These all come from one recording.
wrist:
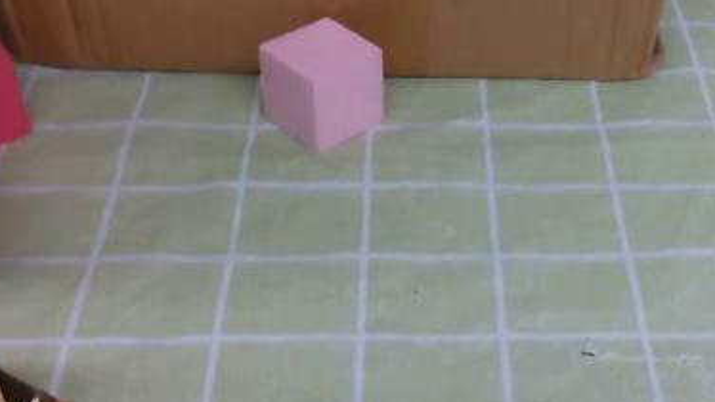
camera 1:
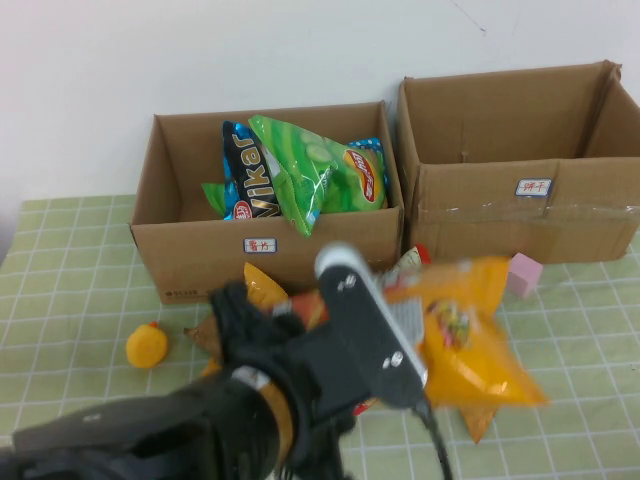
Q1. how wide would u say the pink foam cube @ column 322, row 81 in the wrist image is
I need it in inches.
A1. Looks like 2.3 inches.

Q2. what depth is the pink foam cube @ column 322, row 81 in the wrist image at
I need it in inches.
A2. Close to 19.3 inches.

